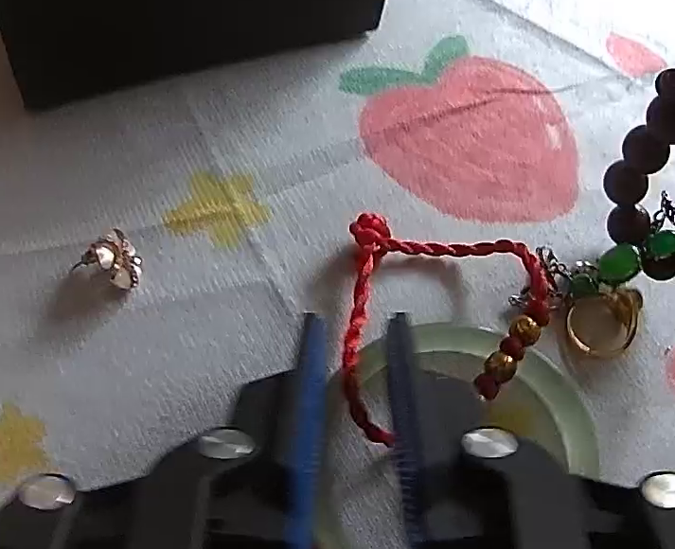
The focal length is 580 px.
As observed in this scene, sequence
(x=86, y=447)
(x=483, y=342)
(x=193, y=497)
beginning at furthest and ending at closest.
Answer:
(x=483, y=342) > (x=86, y=447) > (x=193, y=497)

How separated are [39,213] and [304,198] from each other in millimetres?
74

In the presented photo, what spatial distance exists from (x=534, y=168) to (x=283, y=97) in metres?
0.083

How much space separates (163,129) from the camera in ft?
0.536

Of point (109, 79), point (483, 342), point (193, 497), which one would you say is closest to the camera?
point (193, 497)

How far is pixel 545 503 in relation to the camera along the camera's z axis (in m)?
0.067

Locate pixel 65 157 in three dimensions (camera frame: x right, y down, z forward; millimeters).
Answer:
(-79, -31, 153)

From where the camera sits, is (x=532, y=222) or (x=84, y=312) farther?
(x=532, y=222)

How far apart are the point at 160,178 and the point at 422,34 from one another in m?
0.112

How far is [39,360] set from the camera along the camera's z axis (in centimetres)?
12.6

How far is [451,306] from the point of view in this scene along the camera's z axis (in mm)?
150

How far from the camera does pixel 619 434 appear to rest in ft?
0.451

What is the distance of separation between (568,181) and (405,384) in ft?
0.366

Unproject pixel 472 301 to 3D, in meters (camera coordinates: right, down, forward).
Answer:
(0.036, 0.008, 0.151)

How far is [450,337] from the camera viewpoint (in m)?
0.141

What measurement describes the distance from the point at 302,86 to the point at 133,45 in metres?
0.055

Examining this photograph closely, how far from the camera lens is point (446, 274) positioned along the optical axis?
0.154 meters

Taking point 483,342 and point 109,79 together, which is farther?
point 109,79

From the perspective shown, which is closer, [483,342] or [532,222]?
[483,342]

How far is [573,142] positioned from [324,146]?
8.8 centimetres

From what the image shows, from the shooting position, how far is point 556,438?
0.134 m

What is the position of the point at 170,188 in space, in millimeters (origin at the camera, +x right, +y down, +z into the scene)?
(-46, -23, 154)

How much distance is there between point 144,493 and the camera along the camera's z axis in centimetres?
7.0
